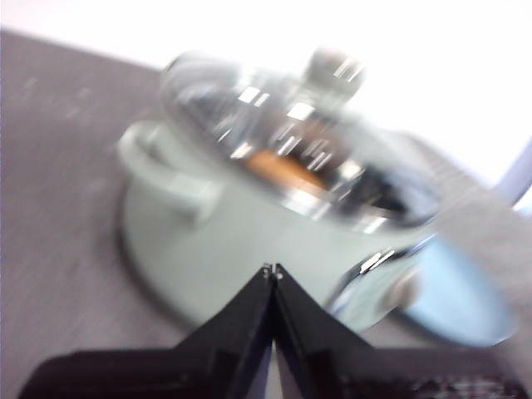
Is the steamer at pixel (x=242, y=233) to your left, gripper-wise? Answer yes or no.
Yes.
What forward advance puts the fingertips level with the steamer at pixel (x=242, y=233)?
Approximately 8.9 centimeters.
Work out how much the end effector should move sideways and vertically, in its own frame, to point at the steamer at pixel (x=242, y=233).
Left 1.8 centimeters; down 2.6 centimeters.
